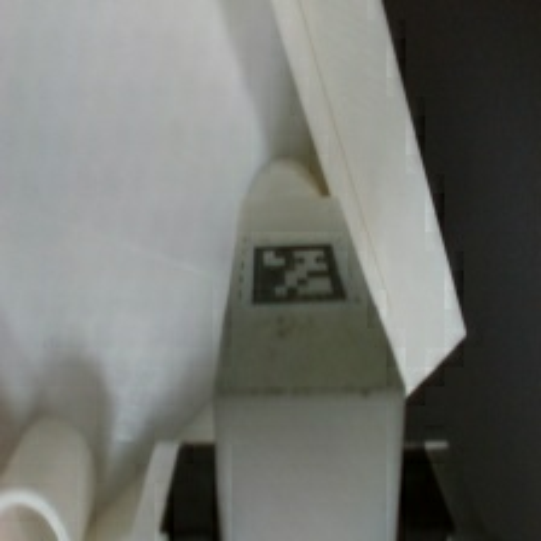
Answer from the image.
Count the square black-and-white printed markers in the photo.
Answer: One.
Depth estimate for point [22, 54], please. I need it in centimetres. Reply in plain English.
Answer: Relative to the camera, point [22, 54] sits at a depth of 13.0 centimeters.
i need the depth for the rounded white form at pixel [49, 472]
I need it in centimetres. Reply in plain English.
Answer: In this image, the depth of the rounded white form at pixel [49, 472] is roughly 14.2 centimeters.
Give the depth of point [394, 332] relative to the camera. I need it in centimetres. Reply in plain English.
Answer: From the lens, point [394, 332] is about 13.0 centimeters away.
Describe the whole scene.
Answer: A pale, tapering piece with a black-and-white square marker on it extends up from the bottom of the view. Behind it are a plain whitish surface and a long, angled cream-colored piece, with a dark area on the right. A pale, hollow tube-like object sits in the lower left corner, and the image is somewhat blurry.
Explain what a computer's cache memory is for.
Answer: It keeps frequently used data close to the processor so it can be accessed faster.
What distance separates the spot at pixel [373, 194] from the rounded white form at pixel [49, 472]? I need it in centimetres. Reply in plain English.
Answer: The actual distance between the spot at pixel [373, 194] and the rounded white form at pixel [49, 472] is close to 12.9 centimeters.
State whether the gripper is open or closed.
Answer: It's hard to tell from this view.
